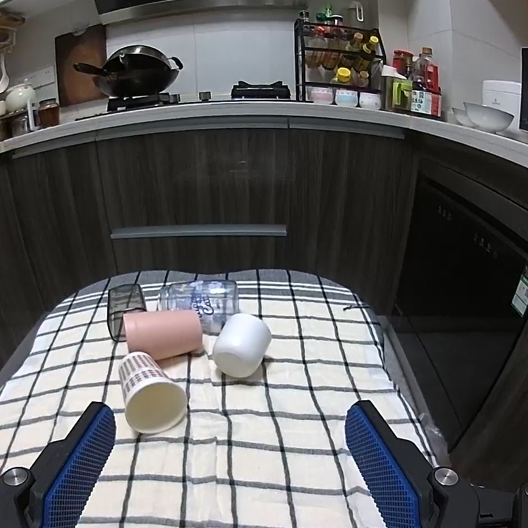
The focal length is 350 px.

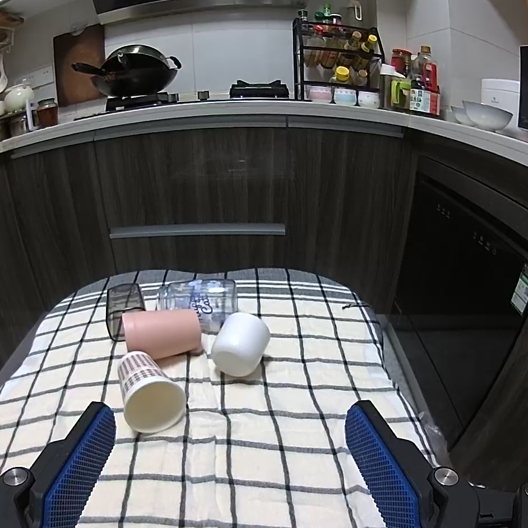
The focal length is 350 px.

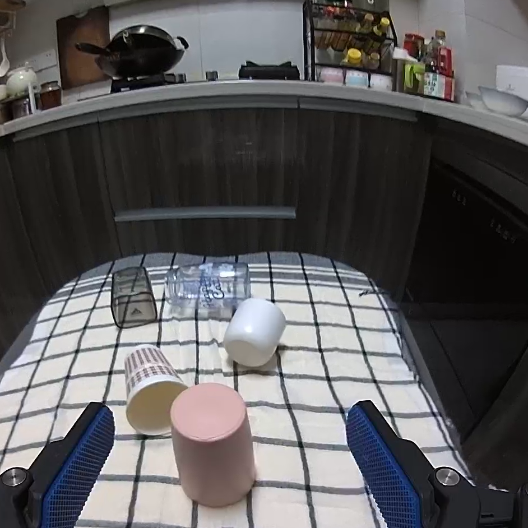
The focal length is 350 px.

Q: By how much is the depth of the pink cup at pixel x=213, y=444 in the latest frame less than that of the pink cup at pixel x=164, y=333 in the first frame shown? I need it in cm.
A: 22.8 cm
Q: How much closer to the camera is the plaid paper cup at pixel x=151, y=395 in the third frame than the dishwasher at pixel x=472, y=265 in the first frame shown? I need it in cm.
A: 29.6 cm
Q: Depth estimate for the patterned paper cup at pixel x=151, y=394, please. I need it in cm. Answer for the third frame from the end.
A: 36.0 cm
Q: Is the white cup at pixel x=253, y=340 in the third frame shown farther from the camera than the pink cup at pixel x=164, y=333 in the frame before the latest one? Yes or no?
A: No
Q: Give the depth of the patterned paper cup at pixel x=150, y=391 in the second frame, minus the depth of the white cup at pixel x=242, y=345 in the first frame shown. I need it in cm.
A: -6.9 cm
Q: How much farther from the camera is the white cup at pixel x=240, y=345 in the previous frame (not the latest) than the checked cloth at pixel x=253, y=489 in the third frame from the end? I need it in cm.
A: 10.8 cm
